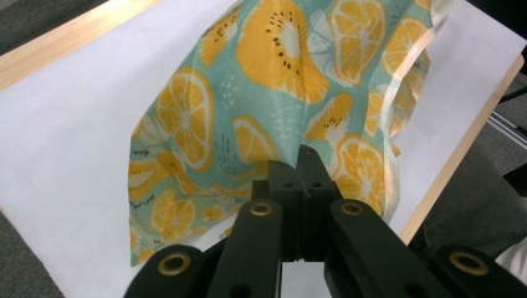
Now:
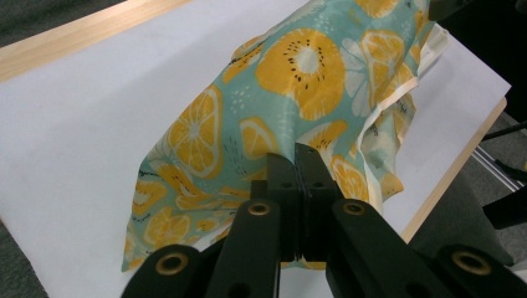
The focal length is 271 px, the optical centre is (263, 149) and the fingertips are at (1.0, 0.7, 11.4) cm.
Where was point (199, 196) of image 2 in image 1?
[193, 186]
